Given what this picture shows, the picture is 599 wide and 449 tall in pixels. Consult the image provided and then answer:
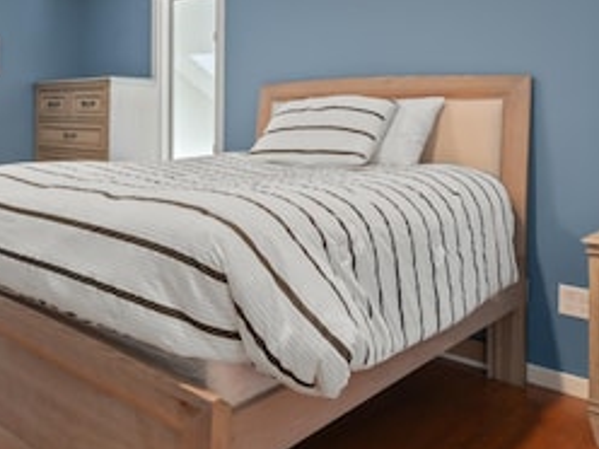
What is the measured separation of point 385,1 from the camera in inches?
132

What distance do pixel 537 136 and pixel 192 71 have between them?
2430mm

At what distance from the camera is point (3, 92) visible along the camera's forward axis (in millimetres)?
4383

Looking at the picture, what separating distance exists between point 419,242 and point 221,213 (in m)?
0.79

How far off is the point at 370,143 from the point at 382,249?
3.89ft

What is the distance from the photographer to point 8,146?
450 cm

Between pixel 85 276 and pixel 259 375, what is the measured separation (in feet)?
1.54

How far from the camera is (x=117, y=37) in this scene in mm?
4657

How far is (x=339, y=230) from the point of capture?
1.71 m

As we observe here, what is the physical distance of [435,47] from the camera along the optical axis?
3.26 m

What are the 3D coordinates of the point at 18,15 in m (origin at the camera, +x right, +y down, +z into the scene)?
(-2.14, -1.59, 4.37)

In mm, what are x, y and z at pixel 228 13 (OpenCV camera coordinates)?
(-451, -1353, 3937)

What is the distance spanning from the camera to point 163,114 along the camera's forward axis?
4.53 meters

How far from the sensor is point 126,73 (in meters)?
4.62

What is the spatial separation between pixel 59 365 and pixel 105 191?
1.57ft

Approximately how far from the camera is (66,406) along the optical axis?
1.67 metres

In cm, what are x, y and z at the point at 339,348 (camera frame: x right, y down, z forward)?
(6, 25, 145)

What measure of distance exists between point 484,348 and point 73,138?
9.42 feet
